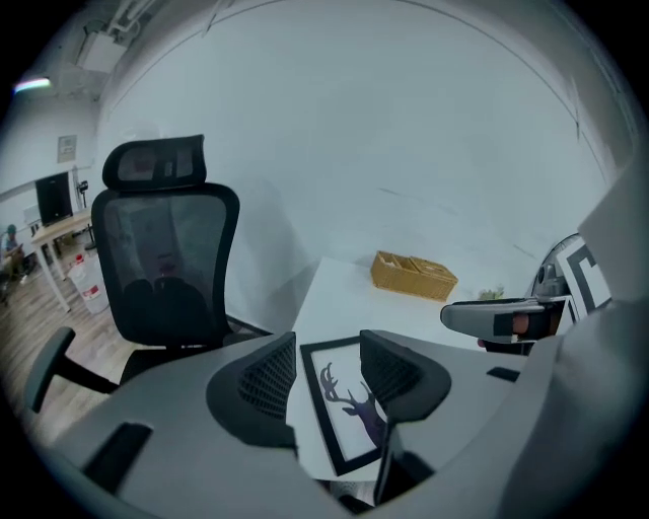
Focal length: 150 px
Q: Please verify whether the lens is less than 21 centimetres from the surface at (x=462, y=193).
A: no
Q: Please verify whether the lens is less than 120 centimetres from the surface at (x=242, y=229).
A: yes
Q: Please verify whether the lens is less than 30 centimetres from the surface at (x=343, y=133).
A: no
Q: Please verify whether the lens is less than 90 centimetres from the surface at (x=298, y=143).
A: yes
